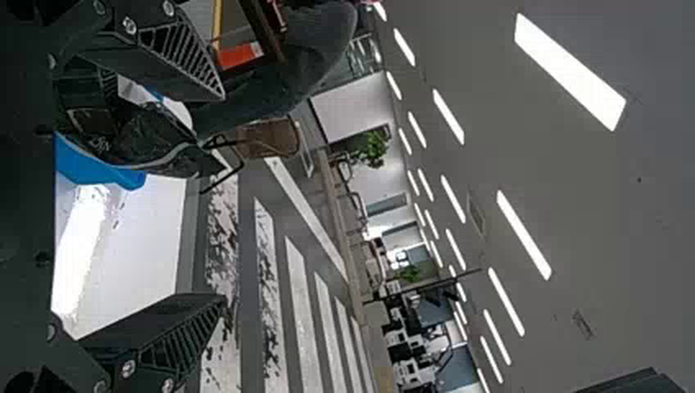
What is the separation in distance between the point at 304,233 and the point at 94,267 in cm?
445.8

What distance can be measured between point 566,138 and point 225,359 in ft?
9.922

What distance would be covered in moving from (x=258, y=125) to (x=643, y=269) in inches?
113.83

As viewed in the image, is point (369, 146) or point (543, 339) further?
point (369, 146)

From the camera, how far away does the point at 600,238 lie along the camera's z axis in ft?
9.600

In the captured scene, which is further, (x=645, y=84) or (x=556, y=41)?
(x=556, y=41)

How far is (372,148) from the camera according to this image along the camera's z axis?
901.8 centimetres

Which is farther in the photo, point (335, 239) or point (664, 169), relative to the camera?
point (335, 239)

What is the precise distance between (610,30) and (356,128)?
7.193m

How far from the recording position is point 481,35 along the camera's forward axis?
4.037m

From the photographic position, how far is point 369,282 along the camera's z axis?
767.7 cm

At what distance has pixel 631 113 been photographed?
7.047 ft

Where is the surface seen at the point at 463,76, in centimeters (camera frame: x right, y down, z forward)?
(151.5, -163.9, 489.2)

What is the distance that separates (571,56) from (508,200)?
2.523 metres

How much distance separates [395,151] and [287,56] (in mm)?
7599

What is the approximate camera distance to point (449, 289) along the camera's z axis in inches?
277.68

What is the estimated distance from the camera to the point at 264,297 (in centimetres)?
288.7

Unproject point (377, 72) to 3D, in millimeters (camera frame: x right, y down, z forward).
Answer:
(624, -3087, 8984)

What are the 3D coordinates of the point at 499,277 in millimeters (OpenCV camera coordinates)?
(2668, 1516, 6485)

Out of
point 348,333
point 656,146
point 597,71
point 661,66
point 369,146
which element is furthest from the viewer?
point 369,146

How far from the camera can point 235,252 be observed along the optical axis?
2.629 metres

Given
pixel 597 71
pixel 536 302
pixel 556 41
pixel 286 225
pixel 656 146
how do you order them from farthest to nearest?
pixel 536 302 → pixel 286 225 → pixel 556 41 → pixel 597 71 → pixel 656 146

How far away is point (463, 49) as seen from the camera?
4.624m
